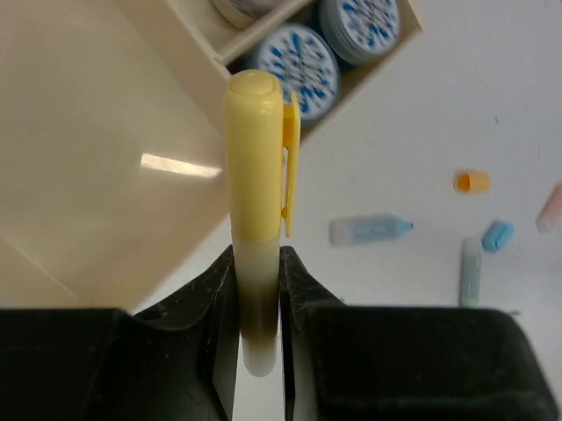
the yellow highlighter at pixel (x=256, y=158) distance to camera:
0.081 metres
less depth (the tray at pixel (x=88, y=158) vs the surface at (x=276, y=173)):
the surface at (x=276, y=173)
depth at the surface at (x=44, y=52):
0.219 metres
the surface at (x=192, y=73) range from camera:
0.230 metres
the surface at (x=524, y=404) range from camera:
0.029 metres
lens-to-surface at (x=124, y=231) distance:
0.247 metres
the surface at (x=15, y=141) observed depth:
0.215 metres
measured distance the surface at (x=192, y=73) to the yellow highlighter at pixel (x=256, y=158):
0.178 metres
